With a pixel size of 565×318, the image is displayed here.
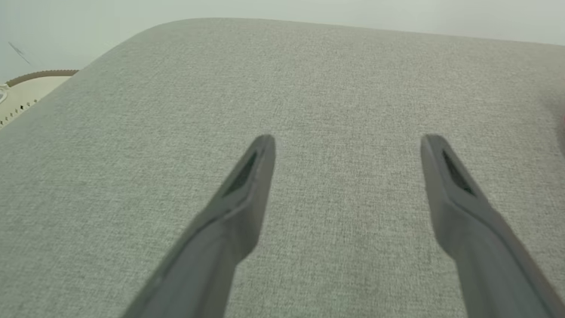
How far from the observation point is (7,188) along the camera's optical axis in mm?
246

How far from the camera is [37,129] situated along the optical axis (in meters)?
0.293

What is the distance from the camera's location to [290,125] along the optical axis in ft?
0.826

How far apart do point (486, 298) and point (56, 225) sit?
0.219m

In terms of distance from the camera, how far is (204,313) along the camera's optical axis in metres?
0.068

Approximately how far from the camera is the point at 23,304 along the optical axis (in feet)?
0.617

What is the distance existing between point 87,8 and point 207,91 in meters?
0.483

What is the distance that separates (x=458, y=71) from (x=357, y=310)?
0.737 ft

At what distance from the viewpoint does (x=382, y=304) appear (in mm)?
165

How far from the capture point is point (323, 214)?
0.652ft

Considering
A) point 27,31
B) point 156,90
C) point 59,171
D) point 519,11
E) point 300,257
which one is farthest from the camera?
point 27,31

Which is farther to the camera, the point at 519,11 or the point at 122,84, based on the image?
the point at 519,11

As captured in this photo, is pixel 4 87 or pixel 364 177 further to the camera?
pixel 4 87

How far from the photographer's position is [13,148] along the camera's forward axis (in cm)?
27.9

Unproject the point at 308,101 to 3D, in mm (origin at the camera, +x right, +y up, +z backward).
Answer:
(19, 43, -272)

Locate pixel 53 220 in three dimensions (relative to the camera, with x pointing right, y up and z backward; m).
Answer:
(-0.122, -0.032, -0.221)

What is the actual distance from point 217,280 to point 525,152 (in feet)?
0.711

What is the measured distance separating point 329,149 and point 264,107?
0.066 meters

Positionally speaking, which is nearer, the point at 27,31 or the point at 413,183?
the point at 413,183

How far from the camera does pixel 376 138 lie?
0.234 meters

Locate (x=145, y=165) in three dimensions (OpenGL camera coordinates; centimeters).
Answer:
(-8.3, -0.3, -24.2)

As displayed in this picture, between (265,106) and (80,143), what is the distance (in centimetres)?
12.5

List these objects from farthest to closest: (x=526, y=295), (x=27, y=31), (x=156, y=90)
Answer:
(x=27, y=31)
(x=156, y=90)
(x=526, y=295)
